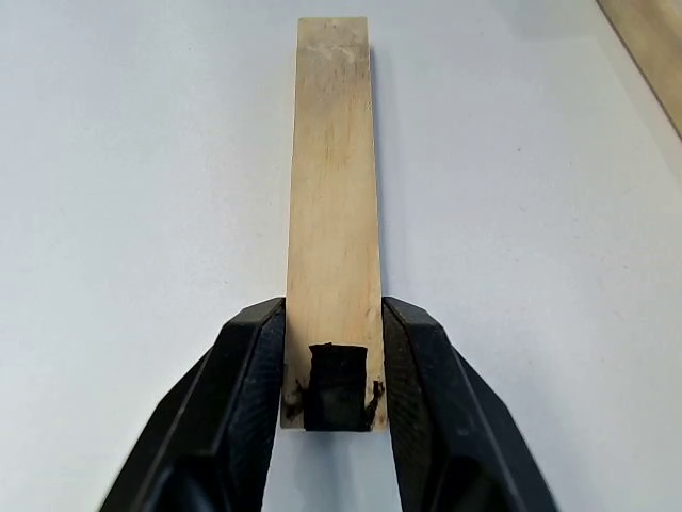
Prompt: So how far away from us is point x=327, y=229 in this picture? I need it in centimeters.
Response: 10.2

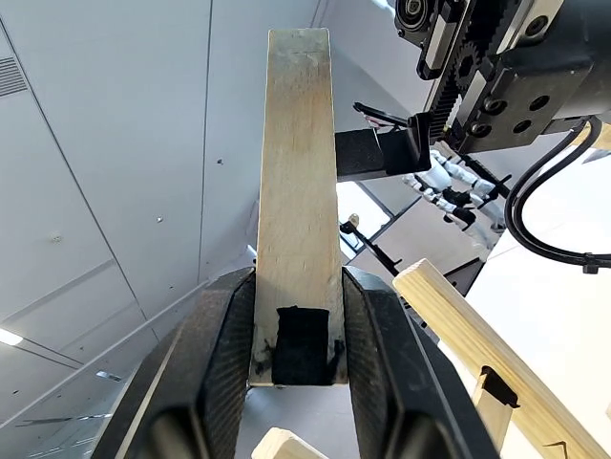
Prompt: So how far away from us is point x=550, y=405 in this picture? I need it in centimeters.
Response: 20.1

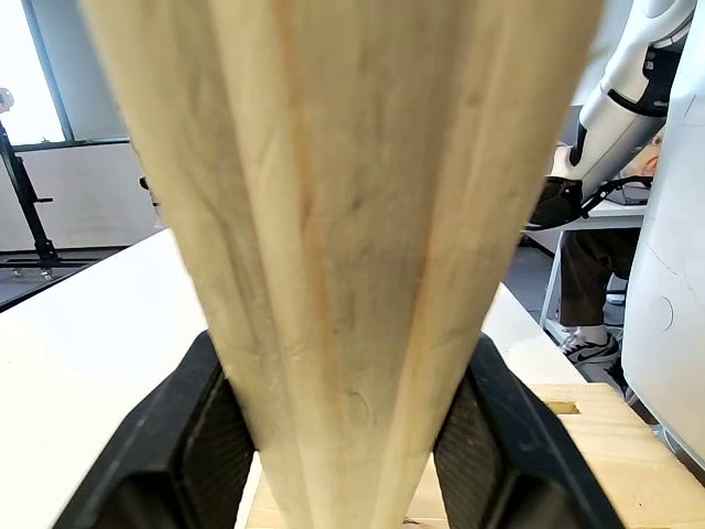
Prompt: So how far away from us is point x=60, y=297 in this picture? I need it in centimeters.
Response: 50.8

